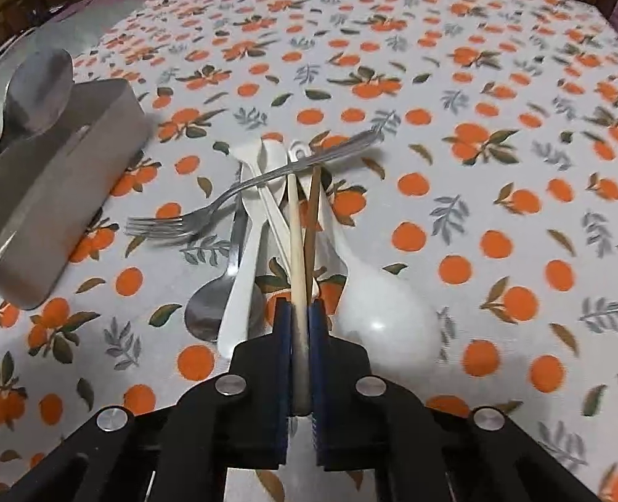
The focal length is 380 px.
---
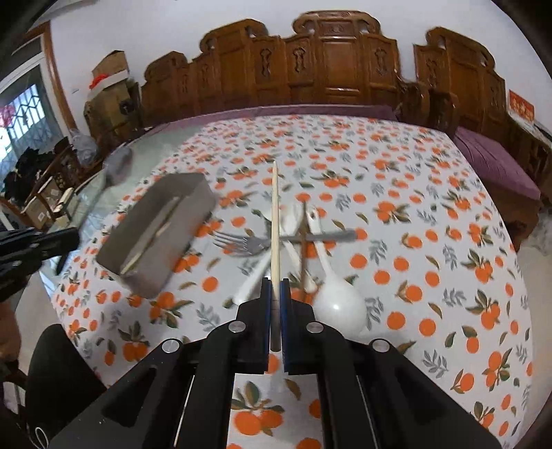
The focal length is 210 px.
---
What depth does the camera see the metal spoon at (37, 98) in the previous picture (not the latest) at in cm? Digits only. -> 11.1
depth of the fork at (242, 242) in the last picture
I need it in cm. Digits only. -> 28.3
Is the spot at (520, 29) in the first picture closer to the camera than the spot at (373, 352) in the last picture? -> Nope.
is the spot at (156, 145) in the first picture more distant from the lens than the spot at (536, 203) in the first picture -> Yep.
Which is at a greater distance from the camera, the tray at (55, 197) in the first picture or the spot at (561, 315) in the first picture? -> tray at (55, 197) in the first picture
